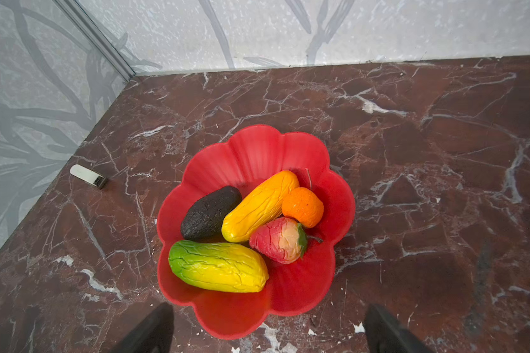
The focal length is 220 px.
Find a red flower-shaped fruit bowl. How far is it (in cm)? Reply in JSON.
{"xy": [237, 163], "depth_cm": 34.0}
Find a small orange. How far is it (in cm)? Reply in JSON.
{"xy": [303, 206], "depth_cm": 24.5}
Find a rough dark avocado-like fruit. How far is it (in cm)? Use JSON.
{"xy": [202, 224], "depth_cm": 28.0}
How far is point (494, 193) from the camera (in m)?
0.242
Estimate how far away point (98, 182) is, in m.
0.443
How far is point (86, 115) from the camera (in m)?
0.630
